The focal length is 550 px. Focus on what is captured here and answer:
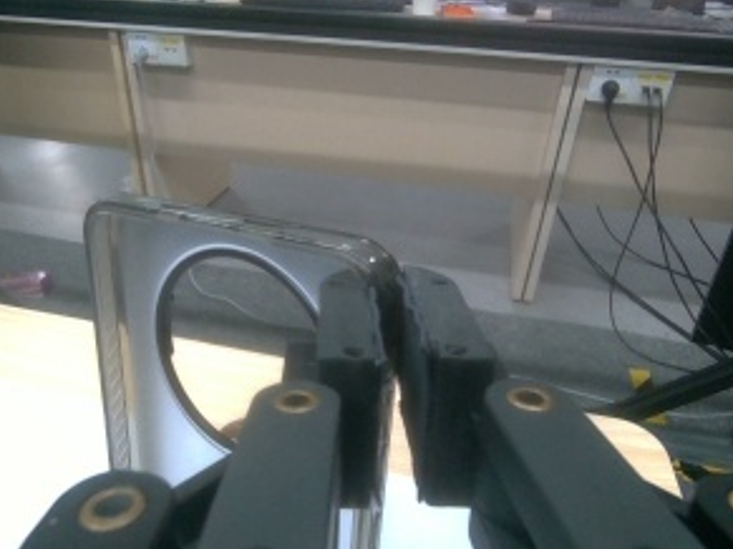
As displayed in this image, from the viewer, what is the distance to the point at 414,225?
2.095m

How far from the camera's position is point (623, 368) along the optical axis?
4.801ft

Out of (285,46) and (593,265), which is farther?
(593,265)

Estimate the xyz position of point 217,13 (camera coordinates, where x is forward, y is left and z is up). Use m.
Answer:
(0.924, 0.255, 0.446)

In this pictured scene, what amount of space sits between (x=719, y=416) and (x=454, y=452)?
4.794 ft

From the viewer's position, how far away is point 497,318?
162.7 cm

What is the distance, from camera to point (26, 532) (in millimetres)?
252

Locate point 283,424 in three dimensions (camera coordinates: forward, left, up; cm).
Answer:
(6.6, 1.0, -1.8)

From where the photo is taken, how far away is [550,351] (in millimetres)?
1508

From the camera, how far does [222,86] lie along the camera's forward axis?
1.518 meters

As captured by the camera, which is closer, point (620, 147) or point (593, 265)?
point (620, 147)

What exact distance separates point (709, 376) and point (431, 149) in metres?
0.826

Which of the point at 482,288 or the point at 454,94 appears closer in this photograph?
the point at 454,94

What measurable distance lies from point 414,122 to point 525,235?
456 millimetres

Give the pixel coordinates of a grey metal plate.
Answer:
(132,353)

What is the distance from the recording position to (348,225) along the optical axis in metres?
2.058

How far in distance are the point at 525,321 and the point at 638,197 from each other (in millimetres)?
446

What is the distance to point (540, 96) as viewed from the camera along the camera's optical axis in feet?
4.475
